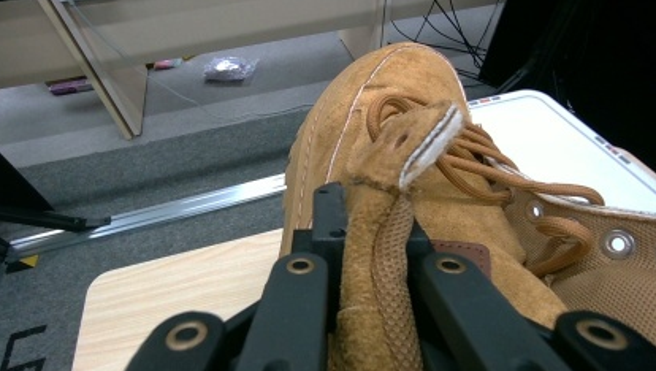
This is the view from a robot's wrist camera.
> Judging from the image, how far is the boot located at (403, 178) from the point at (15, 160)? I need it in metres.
2.01m.
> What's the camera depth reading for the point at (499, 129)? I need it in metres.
0.33m.
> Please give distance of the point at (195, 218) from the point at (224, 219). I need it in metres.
0.11m.
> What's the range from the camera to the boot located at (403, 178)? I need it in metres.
0.08m.
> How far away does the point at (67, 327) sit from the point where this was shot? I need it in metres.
1.02m.
